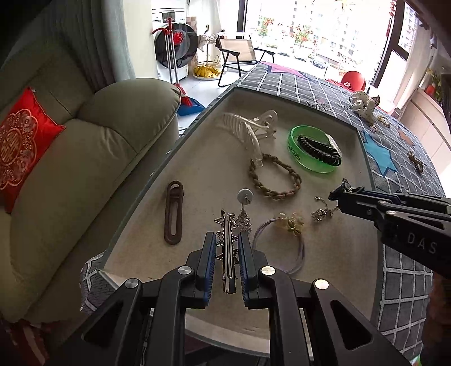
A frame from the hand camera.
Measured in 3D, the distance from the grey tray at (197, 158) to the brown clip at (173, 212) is 6.9 centimetres.
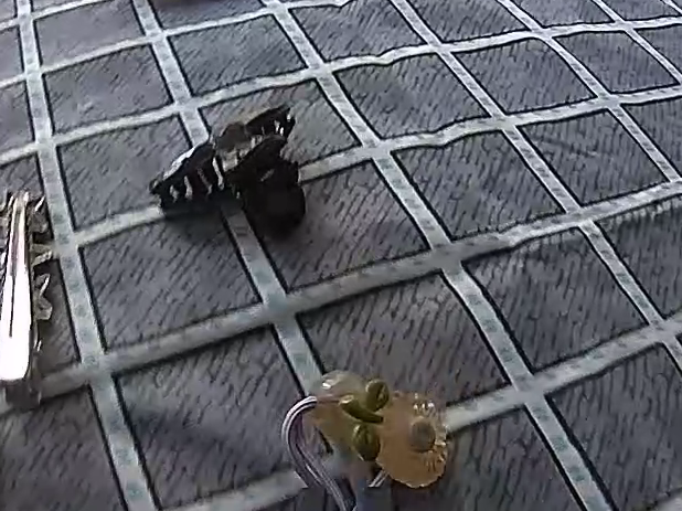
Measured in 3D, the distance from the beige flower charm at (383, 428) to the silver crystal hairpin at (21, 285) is 9.0 centimetres.
